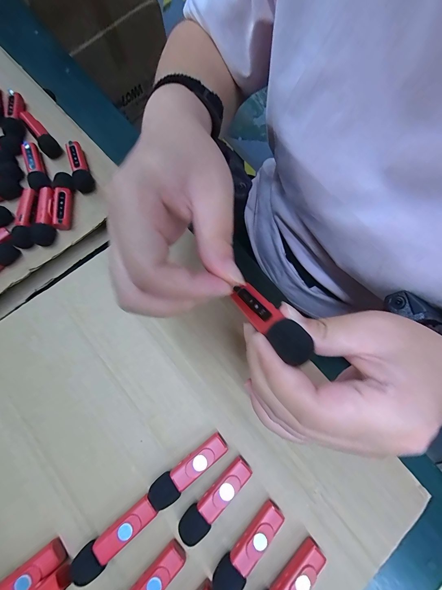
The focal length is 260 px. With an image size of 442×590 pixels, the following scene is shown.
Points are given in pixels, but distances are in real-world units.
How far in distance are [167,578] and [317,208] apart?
0.309m

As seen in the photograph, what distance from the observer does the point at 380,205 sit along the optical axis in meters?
0.199

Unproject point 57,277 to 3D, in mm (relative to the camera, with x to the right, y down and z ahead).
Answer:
(-185, -20, 295)

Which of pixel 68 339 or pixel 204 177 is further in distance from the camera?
pixel 68 339

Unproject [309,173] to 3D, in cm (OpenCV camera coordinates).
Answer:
(7.9, -10.9, 23.4)

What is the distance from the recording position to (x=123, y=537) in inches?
7.19

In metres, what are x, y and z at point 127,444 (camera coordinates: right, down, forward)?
(-0.076, 0.121, 0.212)

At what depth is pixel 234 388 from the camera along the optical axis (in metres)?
0.224

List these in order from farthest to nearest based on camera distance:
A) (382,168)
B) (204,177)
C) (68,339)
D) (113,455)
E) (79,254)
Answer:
(79,254) → (68,339) → (113,455) → (382,168) → (204,177)

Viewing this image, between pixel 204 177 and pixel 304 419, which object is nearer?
pixel 304 419

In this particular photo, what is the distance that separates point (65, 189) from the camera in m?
0.283

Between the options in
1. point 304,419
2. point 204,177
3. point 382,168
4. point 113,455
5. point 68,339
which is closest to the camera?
point 304,419

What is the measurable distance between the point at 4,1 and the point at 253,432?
2.791 ft

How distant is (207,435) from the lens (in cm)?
21.5

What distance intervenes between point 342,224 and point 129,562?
0.313m

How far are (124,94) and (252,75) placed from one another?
2.962ft

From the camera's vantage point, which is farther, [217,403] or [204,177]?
[217,403]

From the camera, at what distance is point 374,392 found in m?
0.110

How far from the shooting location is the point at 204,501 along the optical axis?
193 mm

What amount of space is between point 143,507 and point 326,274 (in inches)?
11.44

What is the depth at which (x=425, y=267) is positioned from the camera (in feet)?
0.647

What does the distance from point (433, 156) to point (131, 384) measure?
273 mm

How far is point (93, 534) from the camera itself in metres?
0.194
